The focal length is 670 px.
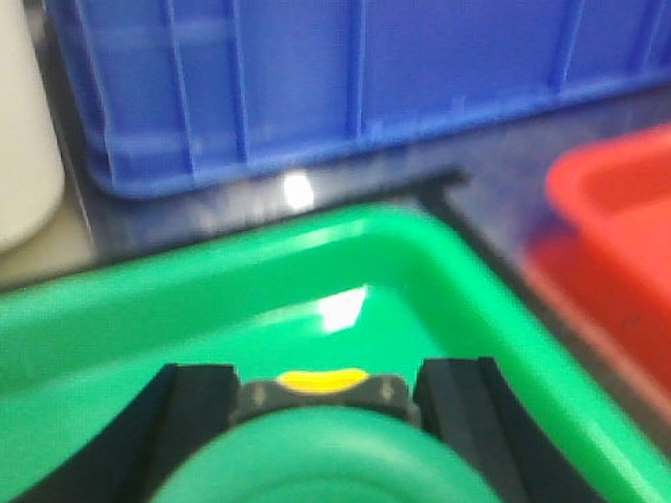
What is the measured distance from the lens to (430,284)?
26.6 centimetres

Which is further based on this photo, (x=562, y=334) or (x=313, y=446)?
(x=562, y=334)

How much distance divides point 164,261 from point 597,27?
11.52 inches

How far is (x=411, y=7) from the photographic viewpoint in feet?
1.098

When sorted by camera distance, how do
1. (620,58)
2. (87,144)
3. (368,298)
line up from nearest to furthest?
1. (368,298)
2. (87,144)
3. (620,58)

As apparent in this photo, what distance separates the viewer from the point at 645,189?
0.330m

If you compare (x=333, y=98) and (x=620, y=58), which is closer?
(x=333, y=98)

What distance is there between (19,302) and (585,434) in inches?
7.72

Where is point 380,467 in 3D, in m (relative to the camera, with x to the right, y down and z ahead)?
(0.005, 0.026, 0.080)

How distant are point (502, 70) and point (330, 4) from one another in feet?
0.400

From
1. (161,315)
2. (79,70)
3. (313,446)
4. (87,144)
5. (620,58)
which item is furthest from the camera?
(620,58)

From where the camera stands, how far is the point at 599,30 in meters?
0.395

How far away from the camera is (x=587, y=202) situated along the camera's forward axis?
291mm

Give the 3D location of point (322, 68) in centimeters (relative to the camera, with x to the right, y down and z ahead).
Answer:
(-0.7, -9.3, 33.5)

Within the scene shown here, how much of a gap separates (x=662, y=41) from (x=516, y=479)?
414 mm

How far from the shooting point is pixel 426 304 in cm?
26.8

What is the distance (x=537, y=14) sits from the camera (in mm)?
370

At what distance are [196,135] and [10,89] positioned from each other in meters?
0.087

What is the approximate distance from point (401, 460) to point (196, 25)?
0.844ft

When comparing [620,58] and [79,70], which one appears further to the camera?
[620,58]

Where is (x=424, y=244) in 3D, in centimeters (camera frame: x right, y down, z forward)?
(3.6, -0.3, 27.0)

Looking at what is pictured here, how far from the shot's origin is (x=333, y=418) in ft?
0.285

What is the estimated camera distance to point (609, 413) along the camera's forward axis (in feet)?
0.679
